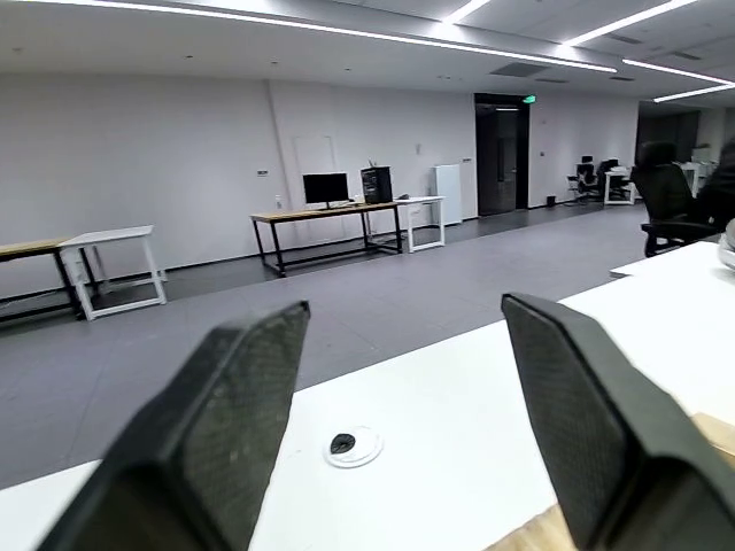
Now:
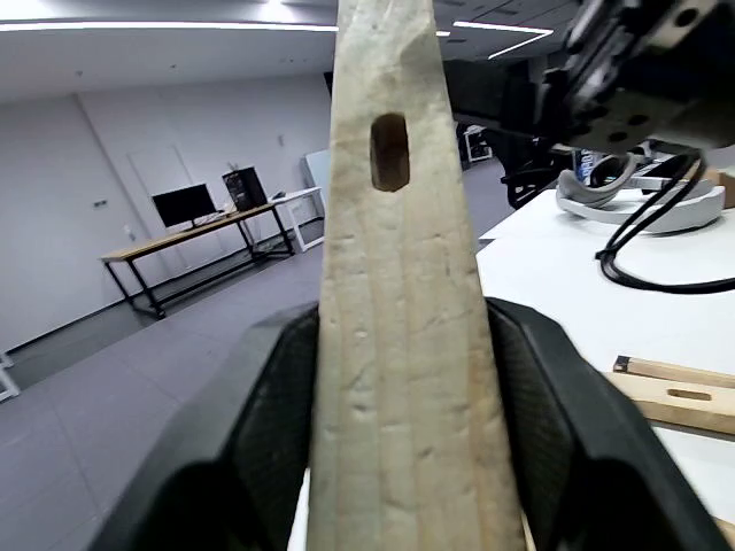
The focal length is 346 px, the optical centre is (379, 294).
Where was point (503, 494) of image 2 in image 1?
out of view
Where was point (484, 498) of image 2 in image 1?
out of view
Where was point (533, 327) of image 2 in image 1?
on the gripper
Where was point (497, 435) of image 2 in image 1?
out of view
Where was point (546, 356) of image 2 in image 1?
on the gripper
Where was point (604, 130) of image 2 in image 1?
out of view
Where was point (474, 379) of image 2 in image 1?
out of view
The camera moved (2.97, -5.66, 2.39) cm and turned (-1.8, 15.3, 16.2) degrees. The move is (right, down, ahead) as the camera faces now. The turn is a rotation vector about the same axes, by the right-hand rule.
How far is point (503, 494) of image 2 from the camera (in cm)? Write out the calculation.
In image 1: out of view, so can't triangulate
Estimated depth ~ 6.4 cm
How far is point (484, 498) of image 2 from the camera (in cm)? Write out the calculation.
In image 1: out of view, so can't triangulate
Estimated depth ~ 6.4 cm
